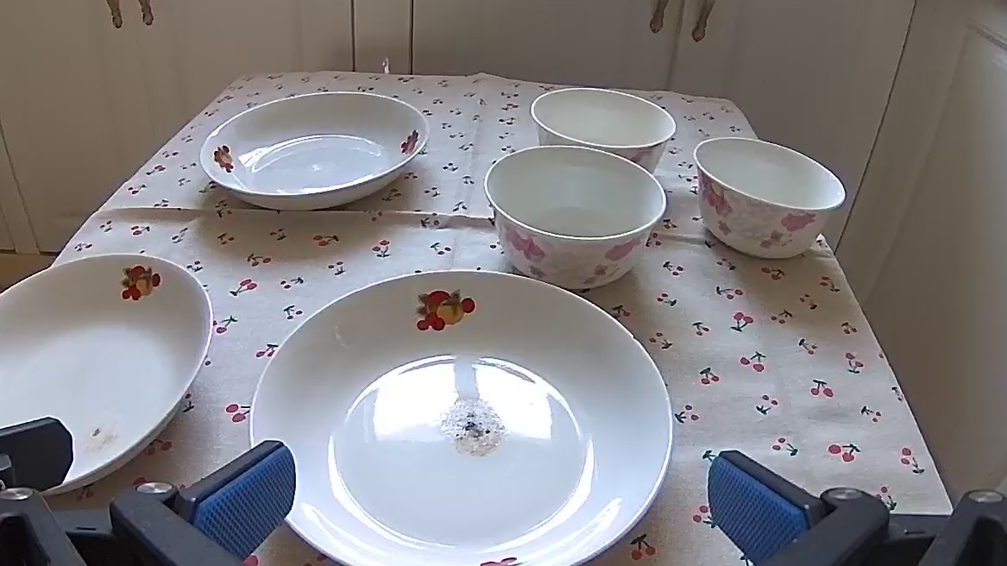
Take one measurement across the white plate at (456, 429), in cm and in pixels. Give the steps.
Physical size ≈ 17.8 cm
Edge pixels: (251, 430), (671, 430)
Apparent size = 671 - 251 = 420 px
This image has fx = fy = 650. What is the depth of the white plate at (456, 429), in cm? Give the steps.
Distance from the camera = focal length × physical size / apparent size = 650 × 17.8 / 420 = 27.5 cm
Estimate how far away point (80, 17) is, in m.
0.812
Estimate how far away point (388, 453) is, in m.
0.282
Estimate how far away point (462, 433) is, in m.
0.291
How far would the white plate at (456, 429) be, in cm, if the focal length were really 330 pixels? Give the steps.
Distance from the camera = focal length × physical size / apparent size = 330 × 17.8 / 420 = 14.0 cm
